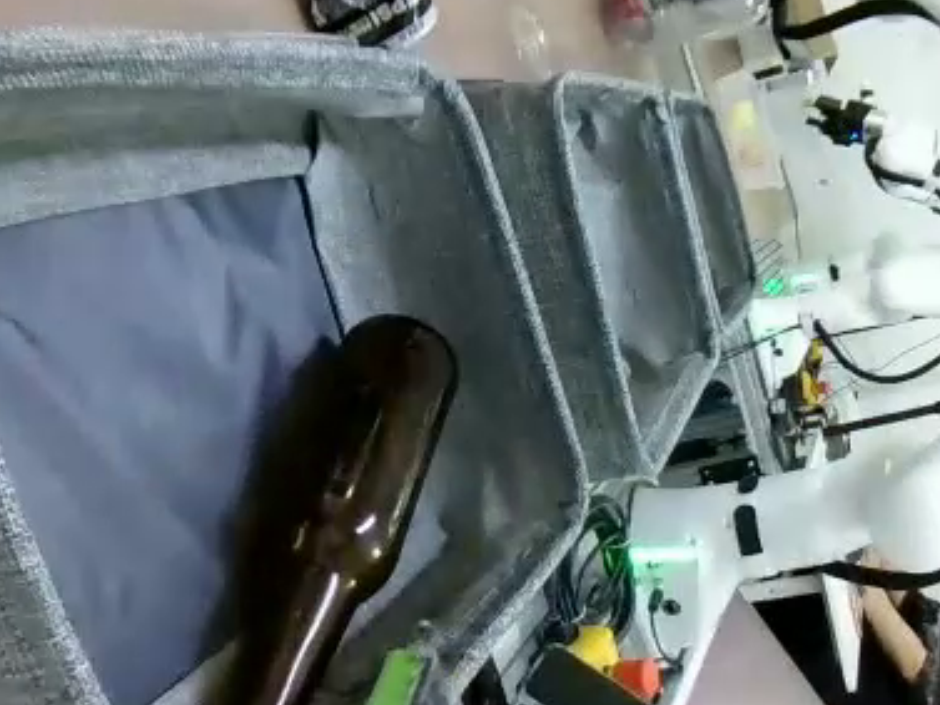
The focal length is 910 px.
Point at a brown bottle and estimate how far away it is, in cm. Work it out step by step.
Pixel: (390, 379)
Edges: (287, 525), (389, 572)
Span in pixels = √((389 - 287)² + (572 - 525)²) = 112 px
Actual span ≈ 4.3 cm
Distance = focal length × actual span / span in pixels = 910 × 4.3 / 112 = 34.9 cm
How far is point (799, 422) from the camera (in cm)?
243.8
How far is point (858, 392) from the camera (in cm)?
299.5
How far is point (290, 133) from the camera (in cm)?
37.8
